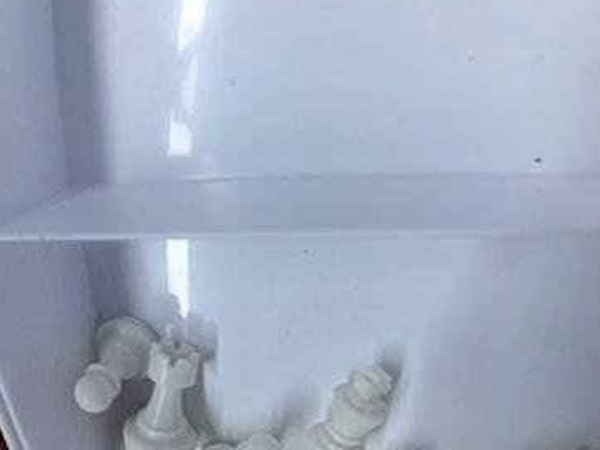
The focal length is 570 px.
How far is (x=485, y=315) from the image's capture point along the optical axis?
0.11m

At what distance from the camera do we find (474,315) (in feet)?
0.36

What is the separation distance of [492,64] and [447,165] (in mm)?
21

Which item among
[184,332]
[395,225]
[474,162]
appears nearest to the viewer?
[395,225]

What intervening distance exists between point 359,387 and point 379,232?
0.160 ft

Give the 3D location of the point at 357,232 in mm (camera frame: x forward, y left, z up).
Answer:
(78, -8, -1)

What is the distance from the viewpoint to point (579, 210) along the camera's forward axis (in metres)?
0.08

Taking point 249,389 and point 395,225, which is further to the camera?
point 249,389

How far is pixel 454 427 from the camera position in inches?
4.74

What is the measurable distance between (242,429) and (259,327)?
2.9 cm

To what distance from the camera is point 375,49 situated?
0.323 feet

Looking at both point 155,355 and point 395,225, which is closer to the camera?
point 395,225

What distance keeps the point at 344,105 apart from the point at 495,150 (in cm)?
2.9

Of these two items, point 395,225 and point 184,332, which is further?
point 184,332

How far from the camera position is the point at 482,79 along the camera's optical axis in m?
0.10

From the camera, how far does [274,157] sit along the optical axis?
0.11m

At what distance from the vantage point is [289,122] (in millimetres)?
106

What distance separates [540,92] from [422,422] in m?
0.08

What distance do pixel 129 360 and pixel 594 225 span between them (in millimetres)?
96

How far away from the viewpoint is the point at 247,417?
0.13 meters

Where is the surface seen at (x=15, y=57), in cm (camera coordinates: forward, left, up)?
(9.7, 5.6, 3.2)

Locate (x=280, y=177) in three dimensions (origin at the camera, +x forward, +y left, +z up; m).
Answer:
(0.109, 0.004, 0.009)

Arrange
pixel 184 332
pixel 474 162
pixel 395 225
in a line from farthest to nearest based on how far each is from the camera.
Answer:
1. pixel 184 332
2. pixel 474 162
3. pixel 395 225
